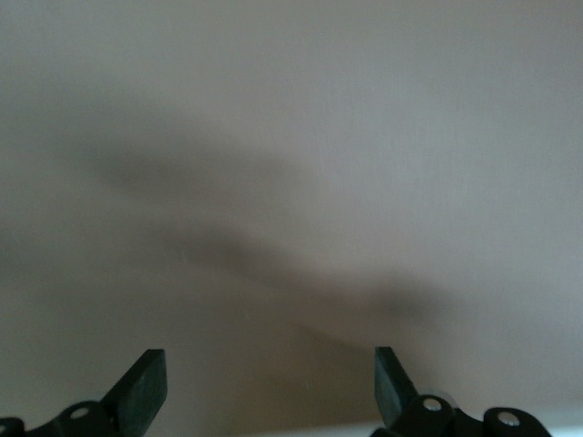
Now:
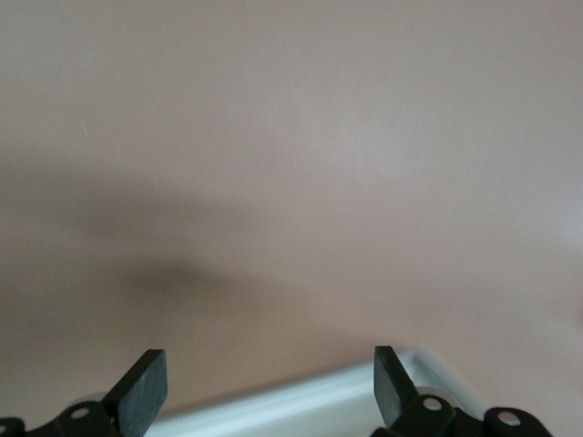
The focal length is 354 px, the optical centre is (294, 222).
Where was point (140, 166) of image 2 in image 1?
[232, 291]
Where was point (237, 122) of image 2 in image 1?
[339, 258]
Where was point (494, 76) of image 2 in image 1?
out of view
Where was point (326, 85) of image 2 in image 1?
[443, 228]
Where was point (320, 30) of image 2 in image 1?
[447, 171]
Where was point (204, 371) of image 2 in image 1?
out of view
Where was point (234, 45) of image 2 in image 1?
[350, 181]
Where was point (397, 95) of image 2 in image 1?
[521, 245]
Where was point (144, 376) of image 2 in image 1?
on the gripper
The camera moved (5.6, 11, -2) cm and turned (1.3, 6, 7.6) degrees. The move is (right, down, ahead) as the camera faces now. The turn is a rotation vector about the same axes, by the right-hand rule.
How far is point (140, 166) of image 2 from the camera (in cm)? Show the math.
Same point in image 1: (232, 291)
Lens distortion: small
Without the rotation = (232, 291) rotated by (-1.3, -6, -7.6) degrees = (203, 311)
Disparity in y = 311 - 166 = 145 px
Pixels from centre = 311 - 222 = 89 px
Depth = (focal length * move down - pixels from centre * move ahead) / disparity = (354 * 11 - 89 * (-2)) / 145 = (3894 - (-178)) / 145 = 4072 / 145 = 28.1 cm
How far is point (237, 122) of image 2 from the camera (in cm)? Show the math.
Same point in image 1: (339, 258)
Lens distortion: small
Without the rotation = (339, 258) rotated by (-1.3, -6, -7.6) degrees = (307, 262)
Disparity in y = 262 - 122 = 140 px
Pixels from centre = 262 - 222 = 40 px
Depth = (focal length * move down - pixels from centre * move ahead) / disparity = (354 * 11 - 40 * (-2)) / 140 = (3894 - (-80)) / 140 = 3974 / 140 = 28.4 cm
